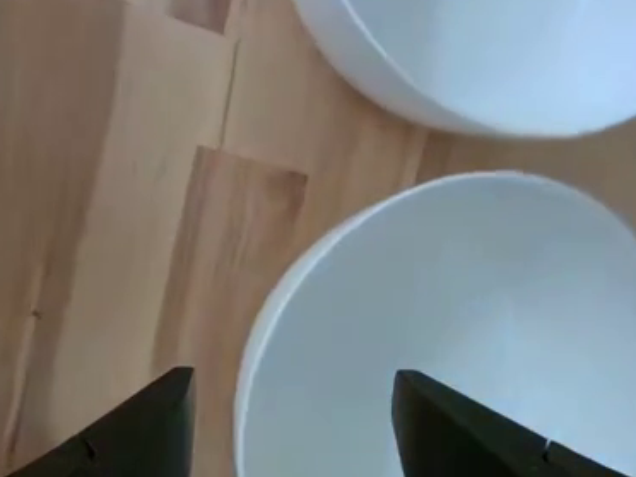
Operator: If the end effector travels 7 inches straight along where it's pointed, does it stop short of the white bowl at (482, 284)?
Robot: No.
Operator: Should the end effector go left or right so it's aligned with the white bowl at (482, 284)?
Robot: To grasp the white bowl at (482, 284), the jaws have to slide right.
